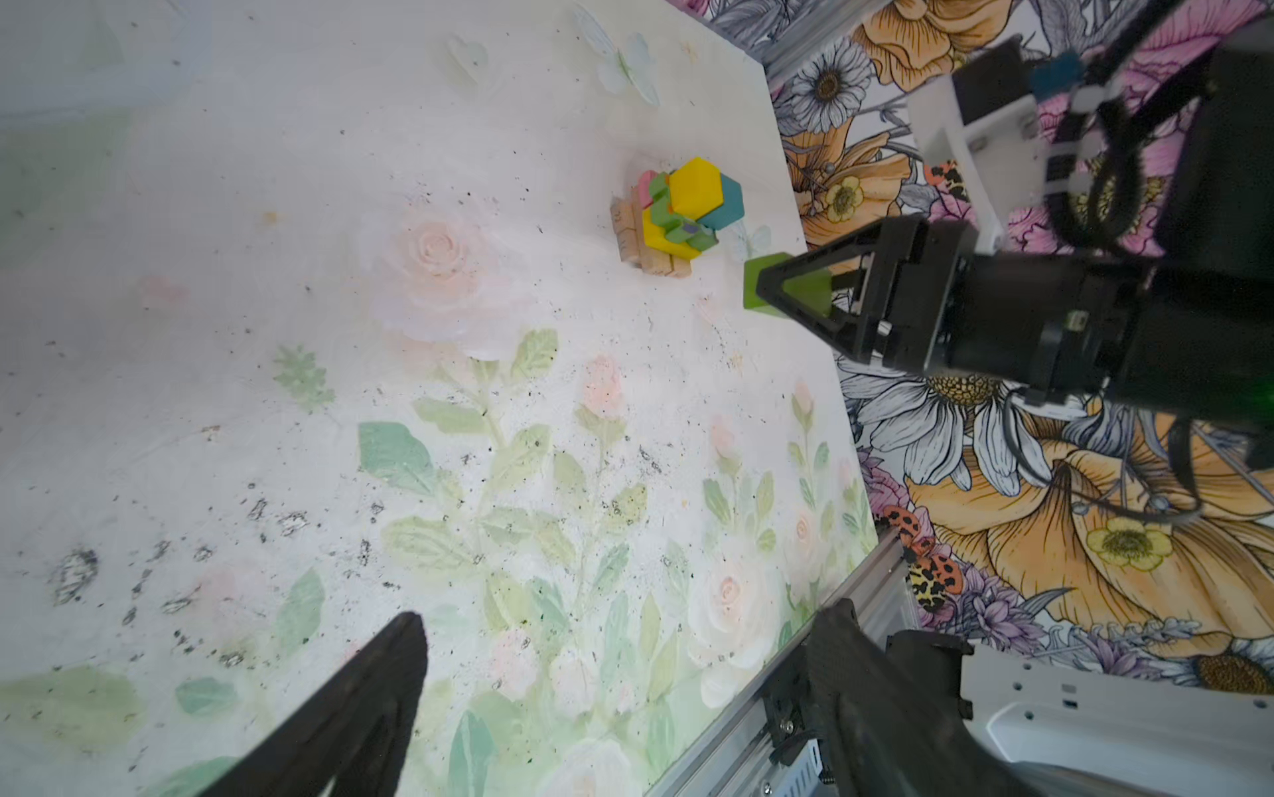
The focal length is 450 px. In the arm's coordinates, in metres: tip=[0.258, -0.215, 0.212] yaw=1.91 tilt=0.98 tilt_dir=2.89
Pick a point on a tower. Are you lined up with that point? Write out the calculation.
Tower: pixel (679, 214)
Where the gripper would land if lowered straight down: (380, 576)
Error right in the image ≈ 0.175 m
Error up in the image ≈ 0.256 m
Image right, in the arm's axes = (cos(yaw), sin(yaw)) = (cos(1.91), sin(1.91)) = (-0.333, 0.943)
Image up, in the arm's axes = (-sin(yaw), cos(yaw)) = (-0.943, -0.333)
Move = error right × image right + error up × image up = 0.175 × (-0.333, 0.943) + 0.256 × (-0.943, -0.333) = (-0.300, 0.080) m
New position = tip + move = (0.258, -0.215) + (-0.300, 0.080) = (-0.042, -0.135) m
Distance to move = √((-0.300)² + 0.080²) = 0.310 m
Lined up (within 0.02 m)? 0.310 ≥ 0.02, so no
